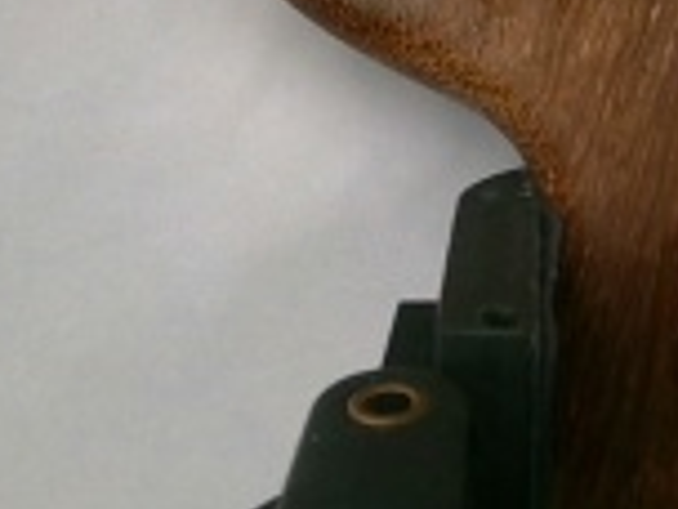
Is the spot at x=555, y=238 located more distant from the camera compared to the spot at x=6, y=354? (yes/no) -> no
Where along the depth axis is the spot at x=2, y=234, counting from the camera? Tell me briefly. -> Roughly 12.1 centimetres.
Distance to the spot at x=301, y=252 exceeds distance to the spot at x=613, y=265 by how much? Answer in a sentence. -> The spot at x=301, y=252 sits 3.2 centimetres further back.
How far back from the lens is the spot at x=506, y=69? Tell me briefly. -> Roughly 8.5 centimetres.
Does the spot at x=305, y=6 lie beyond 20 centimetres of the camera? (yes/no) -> no
